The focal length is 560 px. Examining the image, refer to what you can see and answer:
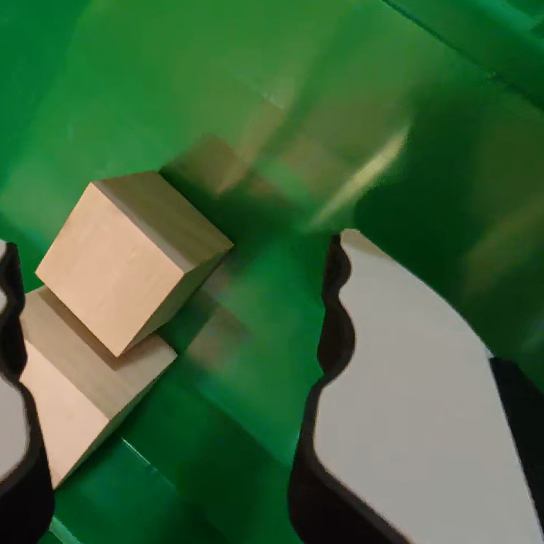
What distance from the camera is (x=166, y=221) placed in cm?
16.8

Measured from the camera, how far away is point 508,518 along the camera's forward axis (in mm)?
70

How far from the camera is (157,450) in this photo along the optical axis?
0.732 feet

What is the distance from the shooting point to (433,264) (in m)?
0.18

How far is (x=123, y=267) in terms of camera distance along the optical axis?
6.23 inches
